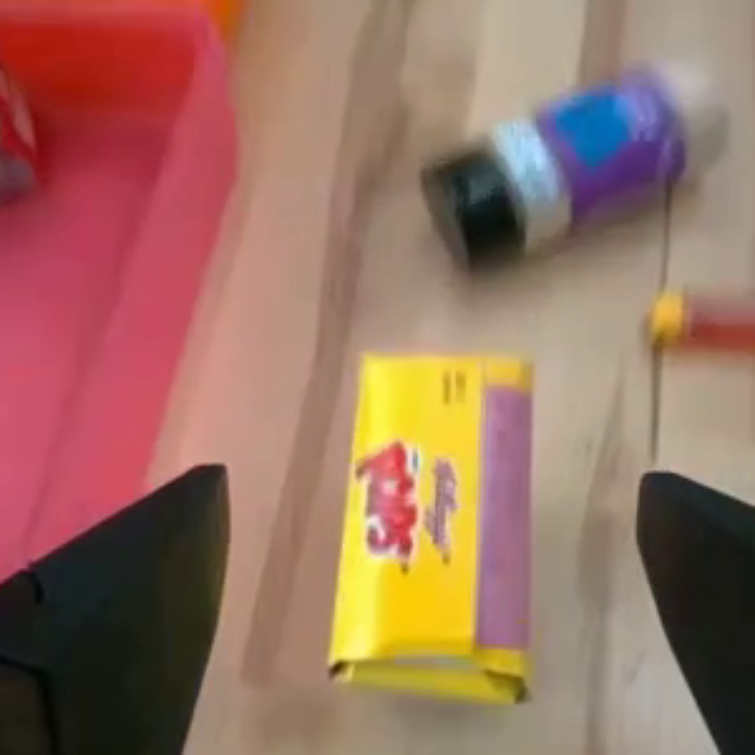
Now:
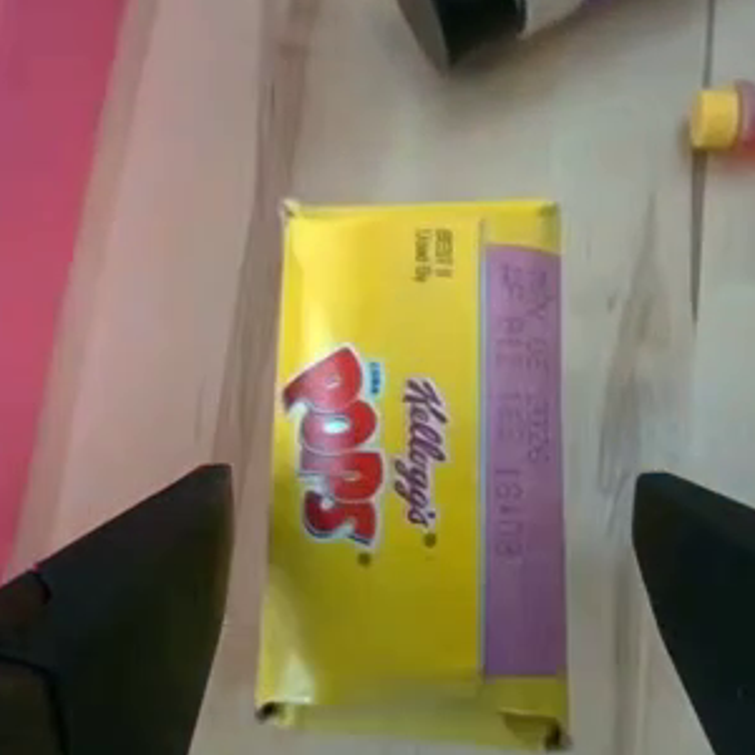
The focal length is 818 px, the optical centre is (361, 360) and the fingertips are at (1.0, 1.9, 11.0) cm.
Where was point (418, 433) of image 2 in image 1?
[441, 492]
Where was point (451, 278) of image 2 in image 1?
[464, 402]
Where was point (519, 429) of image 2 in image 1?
[504, 494]
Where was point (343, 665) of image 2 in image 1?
[387, 635]
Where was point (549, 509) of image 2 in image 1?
[521, 550]
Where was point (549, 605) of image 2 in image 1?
[519, 609]
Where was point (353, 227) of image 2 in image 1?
[404, 367]
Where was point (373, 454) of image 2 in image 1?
[413, 504]
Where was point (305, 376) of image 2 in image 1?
[372, 456]
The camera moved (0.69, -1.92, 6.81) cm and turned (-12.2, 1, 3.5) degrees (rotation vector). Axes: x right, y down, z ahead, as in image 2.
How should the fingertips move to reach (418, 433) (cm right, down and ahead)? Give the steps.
In image 1: (441, 492)
Lens distortion: small
Corrected for the turn = (441, 492) rotated by (12.2, -1, -3.5) degrees = (428, 312)
Parallax in y = 312 − 433 = -121 px
Pixels from centre = 312 − 360 = -48 px
Depth = (focal length × move down − pixels from centre × move ahead) / parallax = (818 × (-1.92) − (-48) × 6.81) / (-121) = (-1570.56 − (-326.88)) / (-121) = -1243.68 / (-121) = 10.3 cm
Right of the camera = (x − centre x) × depth / focal length = (418 − 361) × 10.3 / 818 = 0.7 cm
Down from the camera = (y − centre y) × depth / focal length = (433 − 360) × 10.3 / 818 = 0.9 cm
Offset = (right, down, depth) − fingertips = (0.7, 0.9, 10.3) − (1.0, 1.9, 11.0) = (-0.3, -1.0, -0.7) cm
Between the fingers? maybe
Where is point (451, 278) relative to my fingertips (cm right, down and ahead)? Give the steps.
In image 1: (464, 402)
Lens distortion: small
Corrected for the turn = (464, 402) rotated by (12.2, -1, -3.5) degrees = (448, 221)
Parallax in y = 221 − 278 = -57 px
Pixels from centre = 221 − 360 = -139 px
Depth = (focal length × move down − pixels from centre × move ahead) / parallax = (818 × (-1.92) − (-139) × 6.81) / (-57) = (-1570.56 − (-946.59)) / (-57) = -623.97 / (-57) = 10.9 cm
Right of the camera = (x − centre x) × depth / focal length = (451 − 361) × 10.9 / 818 = 1.2 cm
Down from the camera = (y − centre y) × depth / focal length = (278 − 360) × 10.9 / 818 = -1.1 cm
Offset = (right, down, depth) − fingertips = (1.2, -1.1, 10.9) − (1.0, 1.9, 11.0) = (0.2, -3.0, -0.1) cm
Between the fingers? no
